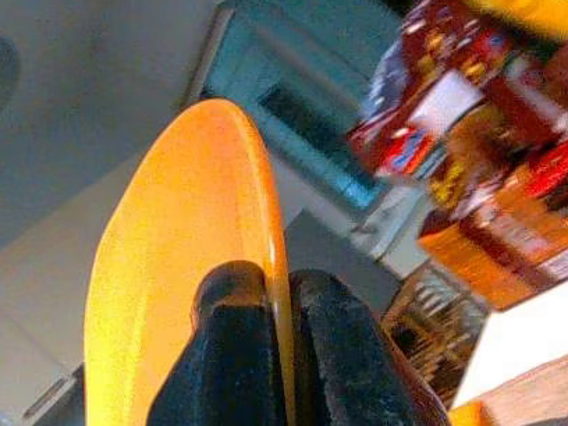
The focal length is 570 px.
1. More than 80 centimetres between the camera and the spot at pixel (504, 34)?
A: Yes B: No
B
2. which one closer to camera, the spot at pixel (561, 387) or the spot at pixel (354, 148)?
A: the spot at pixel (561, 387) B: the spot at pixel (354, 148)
A
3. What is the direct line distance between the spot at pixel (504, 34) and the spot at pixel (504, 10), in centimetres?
2.0 centimetres
